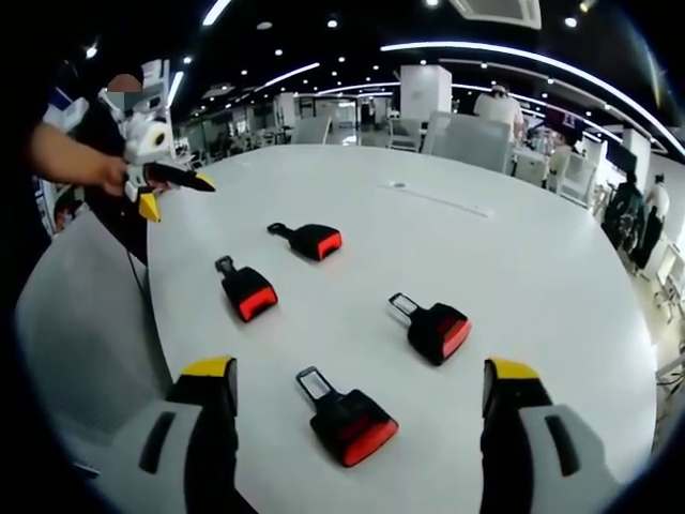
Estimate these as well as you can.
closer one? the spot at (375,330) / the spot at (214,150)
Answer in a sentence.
The closer one is the spot at (375,330).
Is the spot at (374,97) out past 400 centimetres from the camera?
yes
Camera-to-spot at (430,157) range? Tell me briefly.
96.8 centimetres, roughly.
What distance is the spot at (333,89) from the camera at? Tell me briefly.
Close to 530.7 centimetres.
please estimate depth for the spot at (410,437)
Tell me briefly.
12.8 centimetres or so.
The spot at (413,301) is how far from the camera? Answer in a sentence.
It's 22.5 centimetres away.
